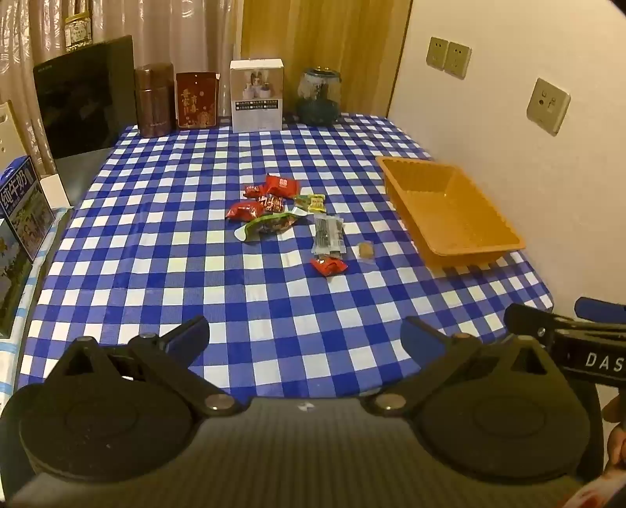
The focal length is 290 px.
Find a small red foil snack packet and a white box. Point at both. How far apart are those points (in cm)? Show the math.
Small red foil snack packet: pixel (244, 210), depth ≈ 44.8 cm
White box: pixel (255, 80), depth ≈ 62.3 cm
Difference in the image plane ≈ 35.0 cm
Depth difference = 62.3 - 44.8 = 17.5 cm
Straight-line distance = sqrt(difference in the image plane^2 + depth difference^2) = sqrt(35.0^2 + 17.5^2) = 39.1 cm
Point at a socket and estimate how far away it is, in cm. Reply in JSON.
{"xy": [435, 59], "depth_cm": 62.1}
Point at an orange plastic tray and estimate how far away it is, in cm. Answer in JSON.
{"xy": [453, 224], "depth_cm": 51.5}
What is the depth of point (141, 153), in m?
0.600
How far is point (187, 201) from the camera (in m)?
0.488
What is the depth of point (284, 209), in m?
0.495
